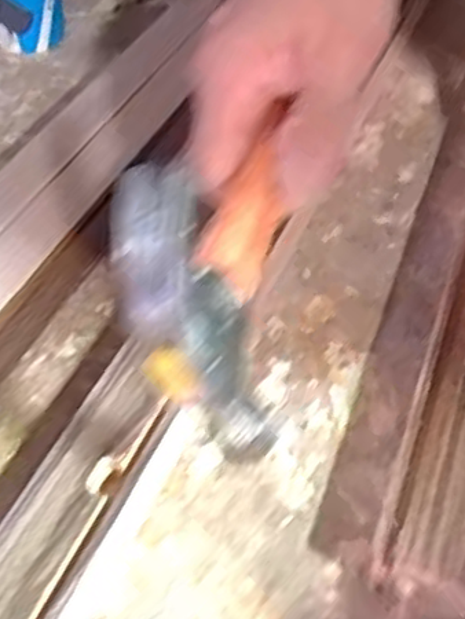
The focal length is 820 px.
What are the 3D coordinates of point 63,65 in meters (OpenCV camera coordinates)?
(-0.137, -0.199, 0.656)

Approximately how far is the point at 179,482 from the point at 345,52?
232 mm

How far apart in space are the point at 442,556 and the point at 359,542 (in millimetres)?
49

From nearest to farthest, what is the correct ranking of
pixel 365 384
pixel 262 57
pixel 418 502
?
pixel 262 57 < pixel 418 502 < pixel 365 384

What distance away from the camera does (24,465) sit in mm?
442

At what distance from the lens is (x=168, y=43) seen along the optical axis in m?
0.588

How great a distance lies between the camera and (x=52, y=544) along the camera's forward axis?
37.6 centimetres

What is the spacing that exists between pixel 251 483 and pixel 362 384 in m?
0.083

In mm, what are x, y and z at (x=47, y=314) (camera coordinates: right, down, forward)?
(-105, 1, 486)

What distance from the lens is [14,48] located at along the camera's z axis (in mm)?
658

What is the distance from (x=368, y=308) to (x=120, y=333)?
0.147 m

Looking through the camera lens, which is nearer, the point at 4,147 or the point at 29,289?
the point at 29,289

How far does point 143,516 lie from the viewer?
1.370 feet

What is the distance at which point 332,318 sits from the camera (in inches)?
19.15

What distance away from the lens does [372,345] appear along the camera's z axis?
1.557 ft

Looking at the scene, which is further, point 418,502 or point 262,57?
point 418,502

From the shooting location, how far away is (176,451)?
0.438 m

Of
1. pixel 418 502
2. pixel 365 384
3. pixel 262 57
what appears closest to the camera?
pixel 262 57

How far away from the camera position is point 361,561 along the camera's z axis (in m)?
0.398

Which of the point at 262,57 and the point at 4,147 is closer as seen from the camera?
the point at 262,57

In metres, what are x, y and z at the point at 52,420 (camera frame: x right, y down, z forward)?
(-0.093, 0.056, 0.455)

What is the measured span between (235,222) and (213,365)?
5.5cm

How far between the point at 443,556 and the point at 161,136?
31.1 cm
